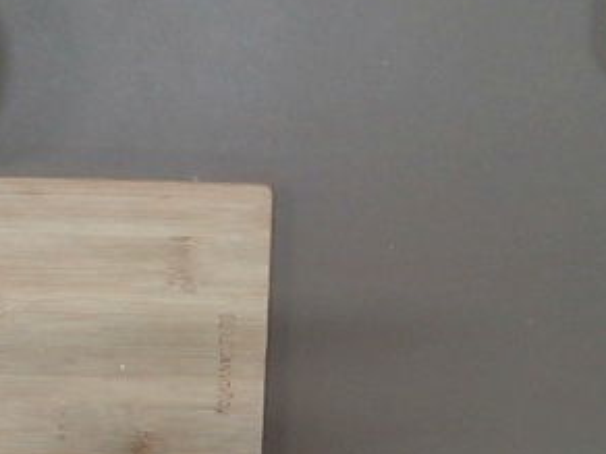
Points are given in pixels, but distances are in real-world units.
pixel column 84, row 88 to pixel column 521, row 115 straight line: 28 cm.
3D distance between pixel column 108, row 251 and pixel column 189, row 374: 10 cm.
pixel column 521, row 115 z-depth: 55 cm.
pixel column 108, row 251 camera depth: 50 cm.
